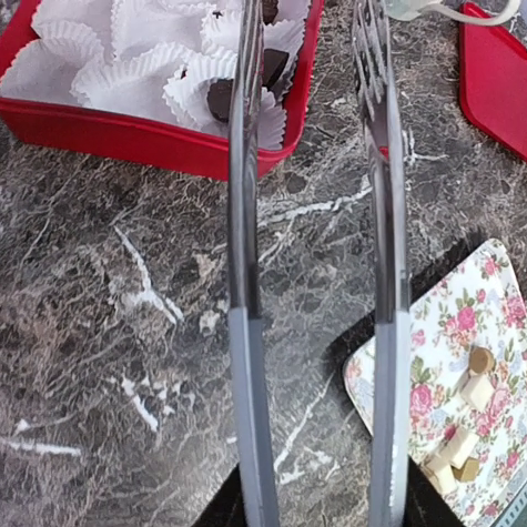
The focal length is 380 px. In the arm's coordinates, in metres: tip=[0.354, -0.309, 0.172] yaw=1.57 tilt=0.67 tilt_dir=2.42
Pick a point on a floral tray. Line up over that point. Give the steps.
Floral tray: at (475, 307)
Going straight down, the gripper lands at: (209, 368)
Offset right in the picture ≈ 0.242 m
Offset up in the picture ≈ 0.030 m
Picture right, in the arm's axes = (cos(yaw), sin(yaw)) = (cos(1.57), sin(1.57)) = (0.001, 1.000)
Picture up, in the arm's axes = (-sin(yaw), cos(yaw)) = (-1.000, 0.001)
Move = offset right × picture right + offset up × picture up = 0.242 × (0.001, 1.000) + 0.030 × (-1.000, 0.001) = (-0.030, 0.242) m
Target = tip + move = (0.354, -0.309) + (-0.030, 0.242) = (0.324, -0.067) m
Distance to move = √((-0.030)² + 0.242²) = 0.244 m
Lined up before the move (within 0.02 m)? 0.244 ≥ 0.02, so no
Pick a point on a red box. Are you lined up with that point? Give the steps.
Red box: at (102, 133)
Going straight down, the gripper lands at: (209, 368)
Offset right in the picture ≈ -0.069 m
Offset up in the picture ≈ 0.133 m
Picture right, in the arm's axes = (cos(yaw), sin(yaw)) = (cos(1.57), sin(1.57)) = (0.001, 1.000)
Picture up, in the arm's axes = (-sin(yaw), cos(yaw)) = (-1.000, 0.001)
Move = offset right × picture right + offset up × picture up = -0.069 × (0.001, 1.000) + 0.133 × (-1.000, 0.001) = (-0.133, -0.069) m
Target = tip + move = (0.354, -0.309) + (-0.133, -0.069) = (0.221, -0.378) m
Distance to move = √((-0.133)² + (-0.069)²) = 0.150 m
Lined up (within 0.02 m)? 0.150 ≥ 0.02, so no
